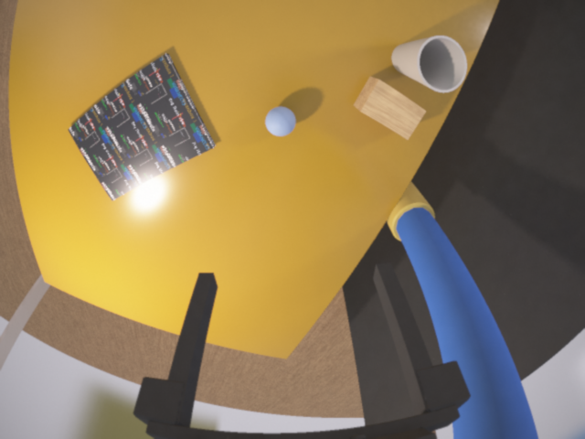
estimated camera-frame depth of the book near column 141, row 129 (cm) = 38.1
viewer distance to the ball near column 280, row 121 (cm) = 35.5
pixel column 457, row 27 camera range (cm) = 29.9
